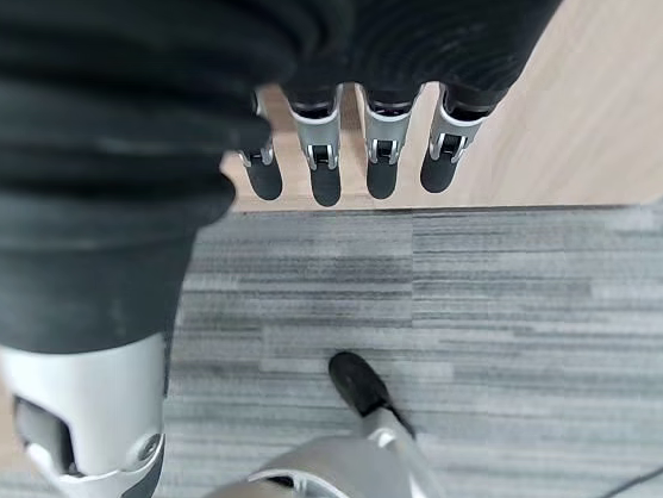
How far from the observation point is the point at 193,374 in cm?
63.9

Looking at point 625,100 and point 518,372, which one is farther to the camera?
point 518,372

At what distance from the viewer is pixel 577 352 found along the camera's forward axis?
0.587 m

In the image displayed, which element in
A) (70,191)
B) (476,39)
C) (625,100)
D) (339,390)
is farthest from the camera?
(339,390)

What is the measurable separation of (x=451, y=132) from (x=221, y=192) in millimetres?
99

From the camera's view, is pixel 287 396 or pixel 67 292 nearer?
pixel 67 292

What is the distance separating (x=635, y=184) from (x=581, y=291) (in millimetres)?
173

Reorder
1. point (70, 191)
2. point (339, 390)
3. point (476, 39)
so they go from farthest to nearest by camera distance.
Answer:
point (339, 390)
point (476, 39)
point (70, 191)

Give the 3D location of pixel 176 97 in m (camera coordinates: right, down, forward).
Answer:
(-0.022, -0.021, 0.055)

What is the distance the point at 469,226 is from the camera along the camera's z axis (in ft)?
2.141

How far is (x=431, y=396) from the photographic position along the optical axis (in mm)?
594

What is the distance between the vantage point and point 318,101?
0.134 m

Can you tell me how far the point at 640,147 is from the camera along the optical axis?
44.5 centimetres

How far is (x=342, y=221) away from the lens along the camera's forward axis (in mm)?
679

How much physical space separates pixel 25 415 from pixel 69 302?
0.047 m

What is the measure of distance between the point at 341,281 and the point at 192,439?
37.3 centimetres

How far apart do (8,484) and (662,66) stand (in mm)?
1074

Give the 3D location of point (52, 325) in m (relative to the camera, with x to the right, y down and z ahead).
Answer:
(-0.051, 0.014, 0.067)

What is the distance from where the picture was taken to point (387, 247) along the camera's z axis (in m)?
0.659

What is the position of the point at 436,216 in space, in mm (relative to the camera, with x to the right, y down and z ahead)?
(179, -56, 663)

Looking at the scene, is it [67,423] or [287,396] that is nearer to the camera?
[67,423]

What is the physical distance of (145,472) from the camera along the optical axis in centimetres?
11.8

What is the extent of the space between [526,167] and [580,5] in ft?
0.825
